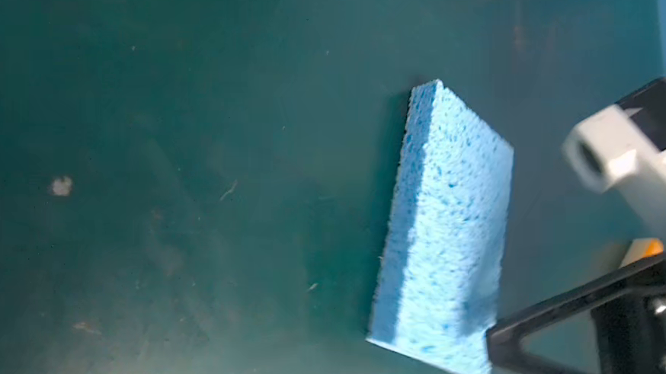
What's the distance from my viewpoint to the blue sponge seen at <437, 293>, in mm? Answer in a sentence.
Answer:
The estimated depth of the blue sponge seen at <437, 293> from the camera is 235 millimetres.
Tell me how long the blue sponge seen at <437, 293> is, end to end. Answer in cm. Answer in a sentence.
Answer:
The longest visible dimension of the blue sponge seen at <437, 293> is 12 centimetres.
